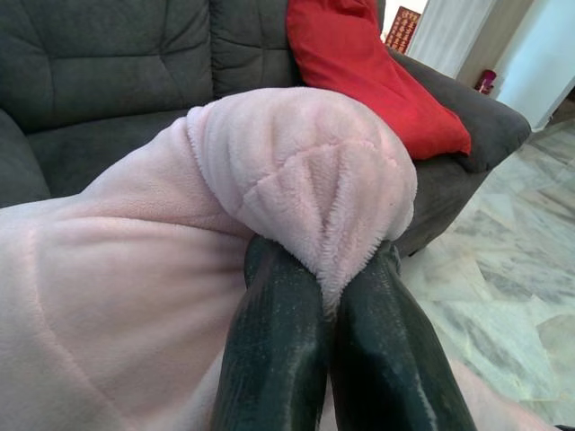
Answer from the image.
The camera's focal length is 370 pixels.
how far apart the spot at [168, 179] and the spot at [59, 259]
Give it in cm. I get 3.5 centimeters.
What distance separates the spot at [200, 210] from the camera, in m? Roughly 0.103 meters from the viewpoint.
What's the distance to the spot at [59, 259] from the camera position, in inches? It's roughly 3.7 inches from the lens.
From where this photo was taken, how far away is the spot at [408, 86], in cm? I'd estimate 101.1 centimeters.
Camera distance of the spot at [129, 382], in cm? I'd say 8.8 centimeters.
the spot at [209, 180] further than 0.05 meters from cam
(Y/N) Y.
